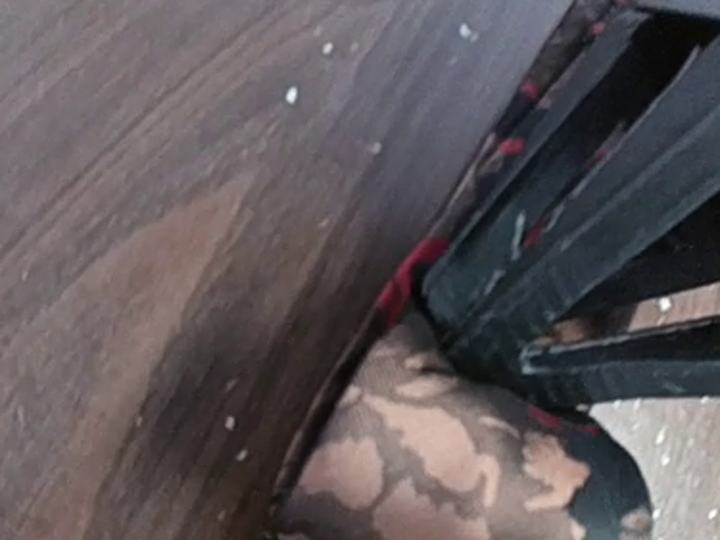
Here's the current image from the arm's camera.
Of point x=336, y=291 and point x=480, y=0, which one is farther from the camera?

point x=480, y=0

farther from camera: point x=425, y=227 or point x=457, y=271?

point x=425, y=227

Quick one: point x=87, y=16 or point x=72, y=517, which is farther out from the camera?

point x=87, y=16

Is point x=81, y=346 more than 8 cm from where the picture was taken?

yes

